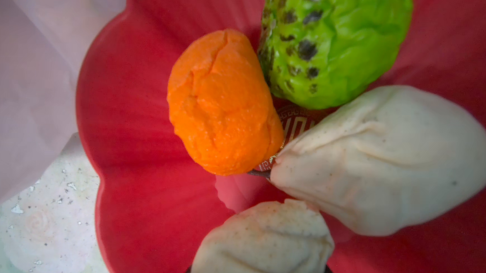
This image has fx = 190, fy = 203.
Query: If someone looks at this photo as it is, which side, right or left, should they search for the green fruit near 336,48?
Result: right
Query: If this photo were flipped horizontally, left to right, would the orange fruit near 223,106 be on the right or left side of the green fruit near 336,48?
Result: right
Query: Counting the orange fruit near 223,106 and the cream fruit near 388,158, how many lie further left in the image than the cream fruit near 388,158: none or one?
Result: one
Query: If this image were displayed mirrored, would the cream fruit near 388,158 show up on the right or left half?
Result: left
